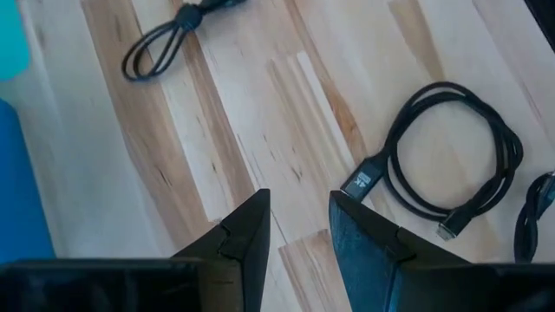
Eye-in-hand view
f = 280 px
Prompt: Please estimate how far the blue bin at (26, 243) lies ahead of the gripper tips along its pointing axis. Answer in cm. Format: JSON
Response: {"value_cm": 6.8}

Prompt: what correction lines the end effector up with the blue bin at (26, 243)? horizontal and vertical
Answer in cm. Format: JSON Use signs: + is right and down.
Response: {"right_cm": -19.0, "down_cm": 6.8}

